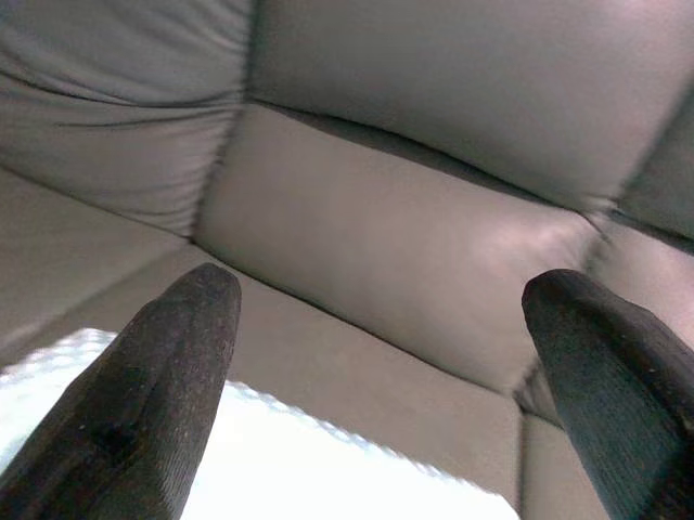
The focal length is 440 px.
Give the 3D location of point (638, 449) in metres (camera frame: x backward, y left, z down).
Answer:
(-0.065, -0.041, 0.028)

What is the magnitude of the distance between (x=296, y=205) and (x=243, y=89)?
21.5cm

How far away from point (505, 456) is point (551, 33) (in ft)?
1.60

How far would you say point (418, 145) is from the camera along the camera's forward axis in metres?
0.64

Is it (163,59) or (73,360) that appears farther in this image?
(163,59)

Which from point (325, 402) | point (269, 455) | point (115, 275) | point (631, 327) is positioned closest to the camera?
point (631, 327)

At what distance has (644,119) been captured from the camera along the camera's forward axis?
0.52 metres

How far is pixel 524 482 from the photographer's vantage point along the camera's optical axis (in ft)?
1.65

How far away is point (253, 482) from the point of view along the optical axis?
31.4cm

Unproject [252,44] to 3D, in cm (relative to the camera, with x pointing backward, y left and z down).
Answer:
(-64.9, 14.5, -30.7)

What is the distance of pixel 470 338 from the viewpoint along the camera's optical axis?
59.2cm

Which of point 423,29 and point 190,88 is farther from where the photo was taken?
point 190,88

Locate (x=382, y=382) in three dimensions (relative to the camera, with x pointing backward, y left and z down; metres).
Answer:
(-0.559, -0.039, 0.160)

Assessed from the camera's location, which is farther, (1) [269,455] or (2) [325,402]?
(2) [325,402]

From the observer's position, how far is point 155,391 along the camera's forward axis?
0.199 ft

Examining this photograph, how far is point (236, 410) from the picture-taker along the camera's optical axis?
36.2 cm

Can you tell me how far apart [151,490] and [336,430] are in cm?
34.2

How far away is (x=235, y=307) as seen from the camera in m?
0.10

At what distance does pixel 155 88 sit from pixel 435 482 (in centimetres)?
64.0

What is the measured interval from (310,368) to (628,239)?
442mm

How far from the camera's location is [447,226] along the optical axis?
59.9cm

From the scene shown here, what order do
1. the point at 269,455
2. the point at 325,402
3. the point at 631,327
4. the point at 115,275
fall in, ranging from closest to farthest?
1. the point at 631,327
2. the point at 269,455
3. the point at 325,402
4. the point at 115,275

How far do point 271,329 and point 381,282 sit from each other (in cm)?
15.9
